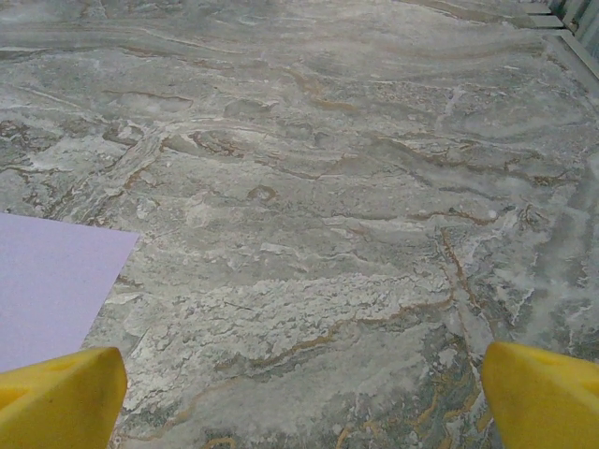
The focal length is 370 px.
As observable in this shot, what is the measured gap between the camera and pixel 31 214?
0.632ft

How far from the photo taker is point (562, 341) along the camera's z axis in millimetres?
153

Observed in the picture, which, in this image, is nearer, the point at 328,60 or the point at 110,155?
the point at 110,155

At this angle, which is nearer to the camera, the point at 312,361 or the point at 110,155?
the point at 312,361

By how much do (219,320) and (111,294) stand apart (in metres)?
0.052

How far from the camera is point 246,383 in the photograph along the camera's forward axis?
14.3cm

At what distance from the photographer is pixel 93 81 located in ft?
0.875

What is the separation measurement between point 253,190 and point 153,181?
0.057m

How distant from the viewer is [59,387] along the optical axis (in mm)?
71

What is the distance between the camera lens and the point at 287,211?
19.5 centimetres

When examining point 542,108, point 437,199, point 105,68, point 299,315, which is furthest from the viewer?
point 105,68

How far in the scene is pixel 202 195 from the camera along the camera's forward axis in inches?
7.93

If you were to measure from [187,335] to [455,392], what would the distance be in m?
0.110

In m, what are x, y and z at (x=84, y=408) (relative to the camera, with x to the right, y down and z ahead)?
(-0.047, 0.040, 0.078)

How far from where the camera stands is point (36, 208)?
0.195 m

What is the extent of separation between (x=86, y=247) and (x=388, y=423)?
16.0 centimetres

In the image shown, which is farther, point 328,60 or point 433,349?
point 328,60

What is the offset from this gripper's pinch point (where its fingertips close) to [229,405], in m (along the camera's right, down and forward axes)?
(-0.028, 0.033, 0.045)

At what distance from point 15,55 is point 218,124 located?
0.193m

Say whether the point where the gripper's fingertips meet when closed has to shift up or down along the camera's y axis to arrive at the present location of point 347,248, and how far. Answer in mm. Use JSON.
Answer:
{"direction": "up", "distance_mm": 24}

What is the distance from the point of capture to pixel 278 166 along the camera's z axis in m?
0.215

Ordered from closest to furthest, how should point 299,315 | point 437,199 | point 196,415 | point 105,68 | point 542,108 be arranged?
1. point 196,415
2. point 299,315
3. point 437,199
4. point 542,108
5. point 105,68

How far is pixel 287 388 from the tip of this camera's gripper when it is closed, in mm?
57

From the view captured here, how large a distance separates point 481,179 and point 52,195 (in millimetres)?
242

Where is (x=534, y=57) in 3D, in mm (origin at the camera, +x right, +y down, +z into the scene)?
(189, -135, 292)

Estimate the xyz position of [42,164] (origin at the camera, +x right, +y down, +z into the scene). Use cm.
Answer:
(-15.4, -3.6, 21.5)

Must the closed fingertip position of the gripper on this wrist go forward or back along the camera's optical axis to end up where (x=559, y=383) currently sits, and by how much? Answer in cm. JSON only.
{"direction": "back", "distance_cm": 2.5}
